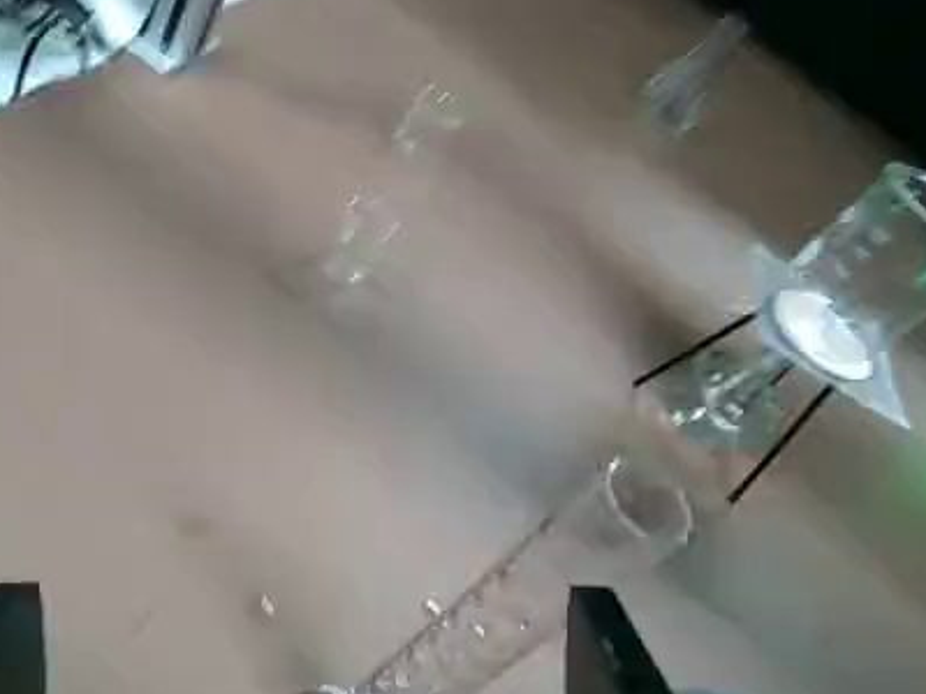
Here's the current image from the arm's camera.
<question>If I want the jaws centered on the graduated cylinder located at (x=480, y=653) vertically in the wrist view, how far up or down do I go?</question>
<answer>down: 9.1 cm</answer>
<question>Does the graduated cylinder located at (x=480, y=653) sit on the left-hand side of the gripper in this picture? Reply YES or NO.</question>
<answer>NO</answer>
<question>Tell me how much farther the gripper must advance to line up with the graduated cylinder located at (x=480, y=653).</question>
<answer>~15.1 cm</answer>
